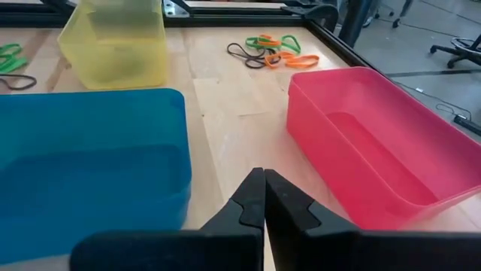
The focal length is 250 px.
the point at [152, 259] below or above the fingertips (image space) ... below
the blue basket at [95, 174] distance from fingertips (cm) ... 20.2
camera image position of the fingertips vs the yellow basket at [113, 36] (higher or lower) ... lower
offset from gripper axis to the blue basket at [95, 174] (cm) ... 15.4 to the left, then 6.3 down
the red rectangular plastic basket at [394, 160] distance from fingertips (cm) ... 25.7
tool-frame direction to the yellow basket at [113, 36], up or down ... up
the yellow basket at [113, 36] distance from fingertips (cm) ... 44.5
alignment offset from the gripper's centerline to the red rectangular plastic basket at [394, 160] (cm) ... 17.6 to the right, then 7.6 down
